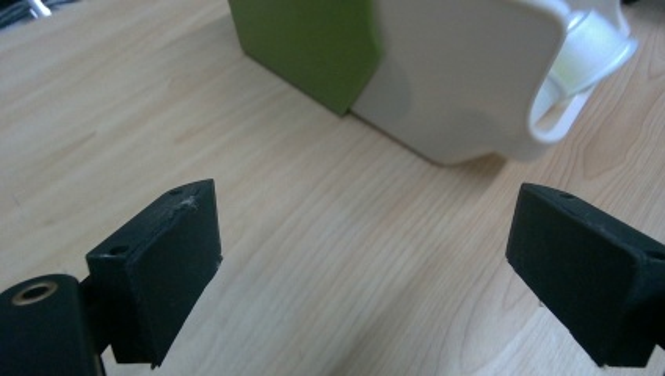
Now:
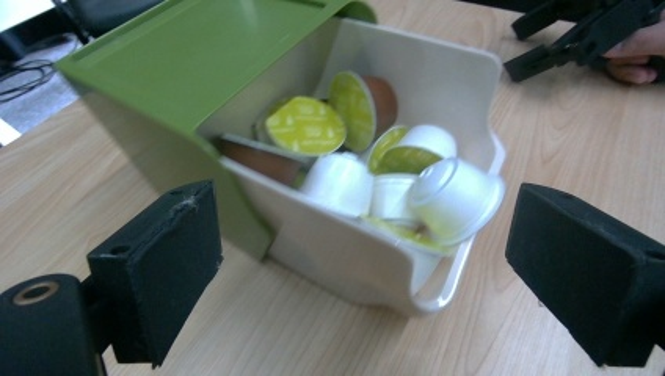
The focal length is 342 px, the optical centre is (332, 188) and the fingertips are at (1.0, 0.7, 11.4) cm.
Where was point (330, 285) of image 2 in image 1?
[413, 143]
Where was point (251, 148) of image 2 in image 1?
out of view
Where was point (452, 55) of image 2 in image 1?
out of view
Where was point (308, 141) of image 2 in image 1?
out of view
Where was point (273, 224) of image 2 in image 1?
[382, 47]
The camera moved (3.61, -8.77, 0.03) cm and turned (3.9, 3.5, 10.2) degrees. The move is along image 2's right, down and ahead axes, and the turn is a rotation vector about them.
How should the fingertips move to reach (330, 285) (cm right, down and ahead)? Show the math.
Same point in image 1: (413, 143)
Lens distortion: small
Corrected for the turn = (413, 143) rotated by (-3.9, -3.5, -10.2) degrees = (384, 155)
Disparity in y = 155 - 285 = -130 px
Pixels from centre = 155 - 188 = -33 px
Depth = (focal length · move down - pixels from centre · move ahead) / disparity = (342 · (-8.77) - (-33) · 0.03) / (-130) = (-2999.34 - (-0.99)) / (-130) = -2998.35 / (-130) = 23.1 cm
Right of the camera = (x - centre x) · depth / focal length = (330 - 332) · 23.1 / 342 = -0.1 cm
Down from the camera = (y - centre y) · depth / focal length = (285 - 188) · 23.1 / 342 = 6.6 cm
Offset = (right, down, depth) - fingertips = (-0.1, 6.6, 23.1) - (1.0, 0.7, 11.4) = (-1.1, 5.9, 11.7) cm
Would the fingertips close on that exact spot? no
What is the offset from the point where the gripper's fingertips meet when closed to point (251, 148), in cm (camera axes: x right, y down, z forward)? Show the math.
Same point in image 1: out of view, so can't triangulate
Estimated depth ≈ 17.5 cm
Right of the camera = (x - centre x) · depth / focal length = (251 - 332) · 17.5 / 342 = -4.1 cm
Down from the camera = (y - centre y) · depth / focal length = (148 - 188) · 17.5 / 342 = -2.0 cm
Offset = (right, down, depth) - fingertips = (-4.1, -2.0, 17.5) - (1.0, 0.7, 11.4) = (-5.1, -2.7, 6.1) cm
Would the fingertips close on that exact spot? no
